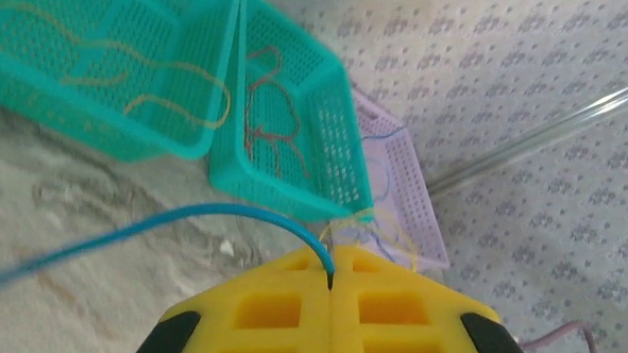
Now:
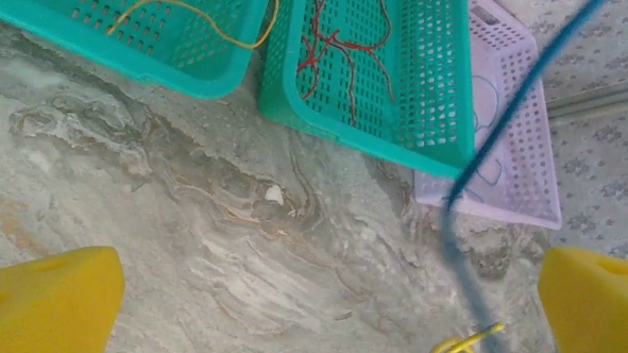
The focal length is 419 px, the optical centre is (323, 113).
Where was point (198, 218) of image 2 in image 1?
[171, 265]
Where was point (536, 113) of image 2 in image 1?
[416, 182]
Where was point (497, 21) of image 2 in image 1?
[378, 116]
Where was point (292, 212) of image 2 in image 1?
[241, 261]
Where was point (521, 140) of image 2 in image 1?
[410, 210]
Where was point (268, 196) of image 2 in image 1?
[222, 248]
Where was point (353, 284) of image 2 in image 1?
hidden
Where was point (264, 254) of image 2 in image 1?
hidden
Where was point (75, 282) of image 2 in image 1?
on the gripper
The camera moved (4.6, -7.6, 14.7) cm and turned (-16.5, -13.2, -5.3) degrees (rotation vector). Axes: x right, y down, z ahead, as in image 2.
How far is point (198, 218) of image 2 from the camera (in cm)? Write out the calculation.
Match in image 1: (171, 265)
Lens distortion: small
Without the rotation = (171, 265) rotated by (16.5, 13.2, 5.3) degrees = (272, 125)
Disparity in y = 125 - 218 = -93 px
Pixels from centre = 125 - 113 = 12 px
Depth = (focal length · move down - pixels from centre · move ahead) / disparity = (419 · (-7.6) - 12 · 14.7) / (-93) = (-3184.4 - 176.4) / (-93) = -3360.8 / (-93) = 36.1 cm
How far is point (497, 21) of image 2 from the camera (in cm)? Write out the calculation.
Match in image 1: (378, 116)
Lens distortion: small
Without the rotation = (378, 116) rotated by (16.5, 13.2, 5.3) degrees = (492, -1)
Disparity in y = -1 - 21 = -22 px
Pixels from centre = -1 - 113 = -114 px
Depth = (focal length · move down - pixels from centre · move ahead) / disparity = (419 · (-7.6) - (-114) · 14.7) / (-22) = (-3184.4 - (-1675.8)) / (-22) = -1508.6 / (-22) = 68.6 cm
